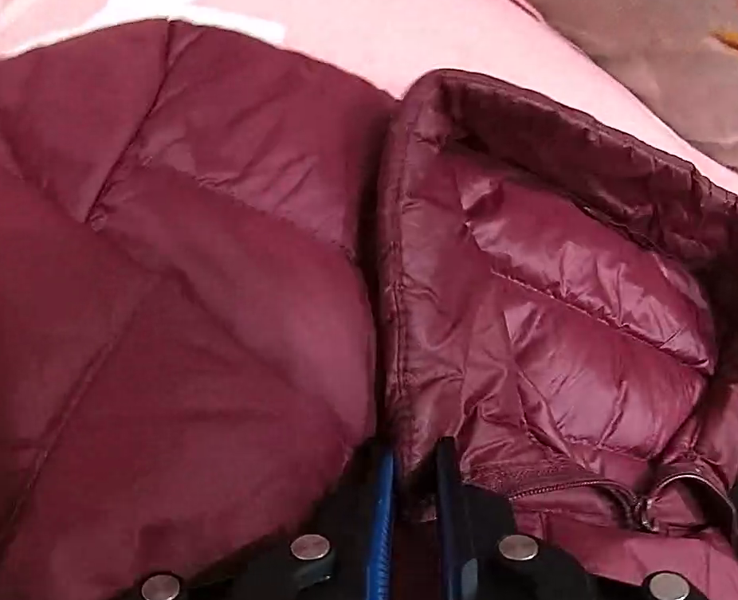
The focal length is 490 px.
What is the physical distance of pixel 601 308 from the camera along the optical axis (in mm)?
176

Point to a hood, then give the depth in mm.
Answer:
[574, 255], 178 mm

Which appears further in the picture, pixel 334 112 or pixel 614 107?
pixel 614 107

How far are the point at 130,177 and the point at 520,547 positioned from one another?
4.60 inches

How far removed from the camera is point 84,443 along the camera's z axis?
0.080 meters

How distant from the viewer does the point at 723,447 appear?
16.0 cm

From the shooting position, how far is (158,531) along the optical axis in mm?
78

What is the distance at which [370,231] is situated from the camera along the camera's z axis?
0.443 ft

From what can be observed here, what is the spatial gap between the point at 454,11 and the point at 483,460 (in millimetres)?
239

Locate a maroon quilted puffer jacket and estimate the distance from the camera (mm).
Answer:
[96, 303], 93 mm

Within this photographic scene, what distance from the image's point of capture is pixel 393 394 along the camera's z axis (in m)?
0.114

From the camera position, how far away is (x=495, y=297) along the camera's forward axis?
149mm

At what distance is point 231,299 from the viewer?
0.108m

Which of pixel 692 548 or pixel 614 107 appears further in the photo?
pixel 614 107

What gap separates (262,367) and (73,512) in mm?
51

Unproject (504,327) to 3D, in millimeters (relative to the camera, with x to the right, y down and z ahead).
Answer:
(40, 8, 142)

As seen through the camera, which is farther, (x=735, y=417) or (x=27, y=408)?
(x=735, y=417)

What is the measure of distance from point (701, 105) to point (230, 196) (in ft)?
1.279

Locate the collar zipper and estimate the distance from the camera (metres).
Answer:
[636,505], 0.138 metres

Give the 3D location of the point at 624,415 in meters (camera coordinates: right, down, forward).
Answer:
(0.091, 0.041, 0.155)
